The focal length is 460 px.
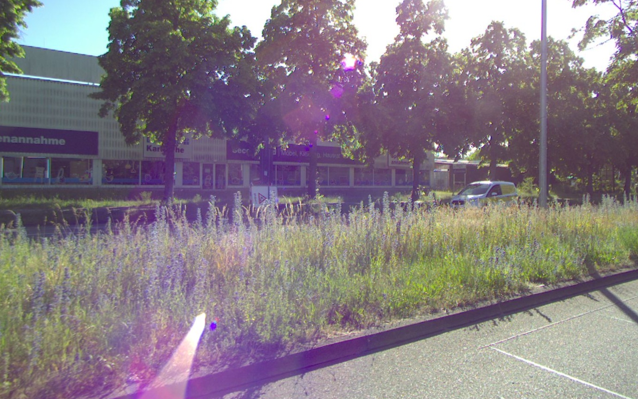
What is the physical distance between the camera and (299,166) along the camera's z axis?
40.4 meters

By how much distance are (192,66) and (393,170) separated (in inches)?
1147

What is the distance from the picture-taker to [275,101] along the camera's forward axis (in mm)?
26475

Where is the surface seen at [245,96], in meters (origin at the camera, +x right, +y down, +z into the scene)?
(-3.81, -5.14, 23.53)

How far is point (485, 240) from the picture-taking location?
774 cm

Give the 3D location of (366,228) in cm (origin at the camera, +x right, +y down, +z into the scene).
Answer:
(70, 41, 694)

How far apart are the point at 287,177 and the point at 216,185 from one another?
6.72 metres

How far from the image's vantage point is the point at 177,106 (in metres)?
23.7

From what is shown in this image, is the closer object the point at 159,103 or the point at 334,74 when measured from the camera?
the point at 159,103

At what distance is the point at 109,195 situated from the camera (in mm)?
26117

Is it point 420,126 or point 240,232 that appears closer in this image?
point 240,232

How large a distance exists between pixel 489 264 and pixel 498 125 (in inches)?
1363

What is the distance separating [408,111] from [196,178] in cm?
1650

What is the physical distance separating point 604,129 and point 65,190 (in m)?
53.7

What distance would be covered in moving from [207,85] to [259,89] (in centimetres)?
696

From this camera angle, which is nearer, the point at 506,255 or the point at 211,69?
the point at 506,255

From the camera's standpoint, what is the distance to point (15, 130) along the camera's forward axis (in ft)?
88.2

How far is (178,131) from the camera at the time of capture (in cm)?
2677

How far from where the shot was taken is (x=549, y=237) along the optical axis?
853 centimetres

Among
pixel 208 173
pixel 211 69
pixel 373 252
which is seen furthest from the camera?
pixel 208 173

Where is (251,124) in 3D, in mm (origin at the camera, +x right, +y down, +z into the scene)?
(-4134, -4406, 27801)

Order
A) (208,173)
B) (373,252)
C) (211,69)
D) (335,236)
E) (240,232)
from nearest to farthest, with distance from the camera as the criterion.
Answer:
(240,232)
(373,252)
(335,236)
(211,69)
(208,173)

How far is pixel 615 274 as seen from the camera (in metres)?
7.21
